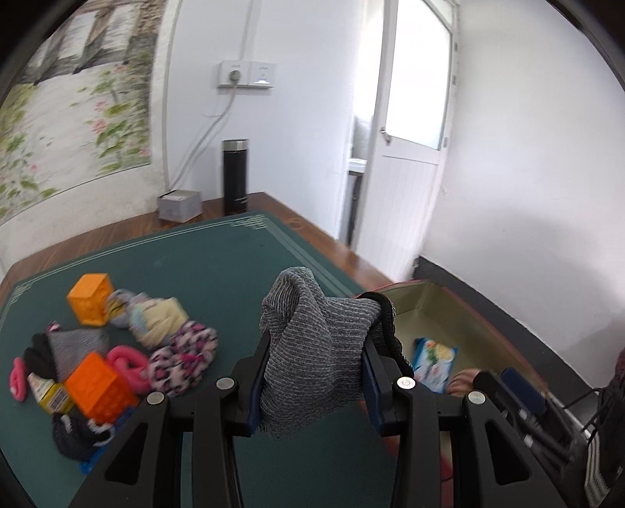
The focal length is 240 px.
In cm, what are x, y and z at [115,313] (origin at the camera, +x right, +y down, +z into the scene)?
(-26.2, 5.0, 23.0)

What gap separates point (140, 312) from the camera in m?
0.21

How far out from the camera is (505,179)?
979 millimetres

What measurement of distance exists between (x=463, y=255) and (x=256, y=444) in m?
1.60

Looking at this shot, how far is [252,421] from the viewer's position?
6.3 cm

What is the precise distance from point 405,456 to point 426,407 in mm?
20

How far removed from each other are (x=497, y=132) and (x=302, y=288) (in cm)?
155.6

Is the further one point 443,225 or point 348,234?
point 443,225

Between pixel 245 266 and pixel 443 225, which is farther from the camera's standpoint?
pixel 443 225

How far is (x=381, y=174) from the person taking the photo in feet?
2.93

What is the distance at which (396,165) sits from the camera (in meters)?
0.94

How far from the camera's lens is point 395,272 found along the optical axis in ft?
4.93

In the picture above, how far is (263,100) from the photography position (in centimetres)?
58.9

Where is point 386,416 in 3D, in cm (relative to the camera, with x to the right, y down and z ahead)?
(2.2, 4.4, 6.3)

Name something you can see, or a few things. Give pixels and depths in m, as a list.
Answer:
- green mat (219, 266): 0.385 m
- leopard-print sock (183, 359): 0.194 m

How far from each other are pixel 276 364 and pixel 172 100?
0.73m

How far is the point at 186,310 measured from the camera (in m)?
0.29

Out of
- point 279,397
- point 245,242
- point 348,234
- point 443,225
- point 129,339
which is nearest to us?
point 279,397
